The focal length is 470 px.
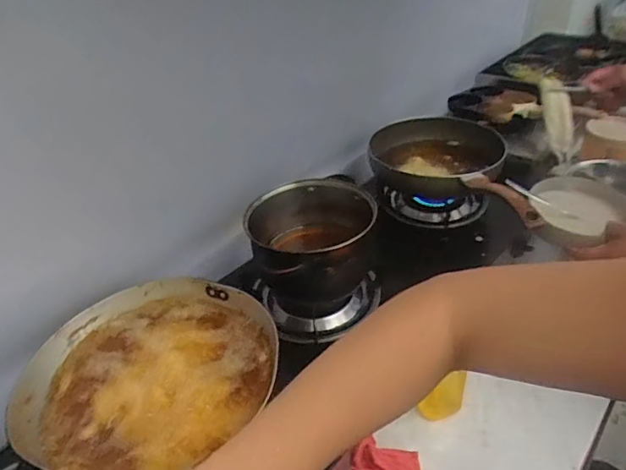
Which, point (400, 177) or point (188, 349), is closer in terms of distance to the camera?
point (188, 349)

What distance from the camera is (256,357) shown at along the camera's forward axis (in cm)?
60.6

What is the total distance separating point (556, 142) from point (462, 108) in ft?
1.296

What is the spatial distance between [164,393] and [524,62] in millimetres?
1381

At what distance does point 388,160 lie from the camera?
3.710ft

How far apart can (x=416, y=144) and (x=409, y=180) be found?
218mm

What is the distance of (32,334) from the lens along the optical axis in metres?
0.773

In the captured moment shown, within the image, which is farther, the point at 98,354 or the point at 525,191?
the point at 525,191

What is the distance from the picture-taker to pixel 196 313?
680 millimetres

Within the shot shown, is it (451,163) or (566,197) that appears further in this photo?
(451,163)

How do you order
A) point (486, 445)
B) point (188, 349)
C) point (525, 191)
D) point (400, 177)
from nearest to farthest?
point (188, 349), point (486, 445), point (525, 191), point (400, 177)

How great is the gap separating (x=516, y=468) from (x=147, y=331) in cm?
54.2

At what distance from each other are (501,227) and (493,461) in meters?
0.445

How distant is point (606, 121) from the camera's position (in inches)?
41.68

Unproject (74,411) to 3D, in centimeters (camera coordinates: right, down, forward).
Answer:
(-28.7, 21.2, 56.7)

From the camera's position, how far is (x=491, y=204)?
3.071ft

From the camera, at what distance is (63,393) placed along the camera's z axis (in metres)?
0.587

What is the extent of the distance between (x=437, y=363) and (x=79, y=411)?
0.460m

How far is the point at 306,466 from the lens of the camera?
295 millimetres

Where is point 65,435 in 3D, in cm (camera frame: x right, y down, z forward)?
(-28.5, 23.1, 54.5)

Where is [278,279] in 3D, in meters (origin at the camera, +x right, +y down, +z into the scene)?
(-0.051, 0.066, 0.702)

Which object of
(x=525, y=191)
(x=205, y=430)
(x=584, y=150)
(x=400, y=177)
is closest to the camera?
(x=205, y=430)

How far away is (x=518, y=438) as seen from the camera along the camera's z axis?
2.223 ft
